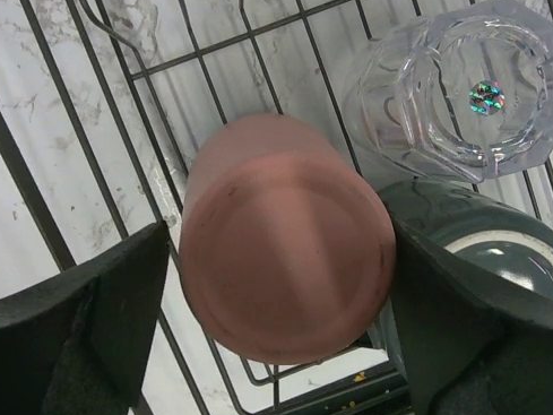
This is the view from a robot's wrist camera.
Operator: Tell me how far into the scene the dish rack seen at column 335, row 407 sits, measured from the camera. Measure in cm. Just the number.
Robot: 29.7
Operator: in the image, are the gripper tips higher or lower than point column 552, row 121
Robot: lower
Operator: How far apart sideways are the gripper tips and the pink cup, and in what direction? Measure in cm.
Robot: right: 0.4
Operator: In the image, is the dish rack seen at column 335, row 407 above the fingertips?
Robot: no
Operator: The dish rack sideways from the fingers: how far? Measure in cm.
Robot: right: 3.9
